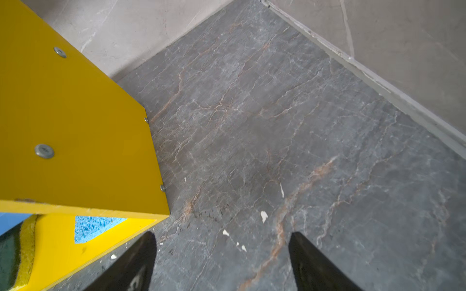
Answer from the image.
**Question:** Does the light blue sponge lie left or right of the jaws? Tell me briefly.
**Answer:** From what I can see, left.

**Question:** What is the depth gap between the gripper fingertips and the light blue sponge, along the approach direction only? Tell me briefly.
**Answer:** 86 millimetres.

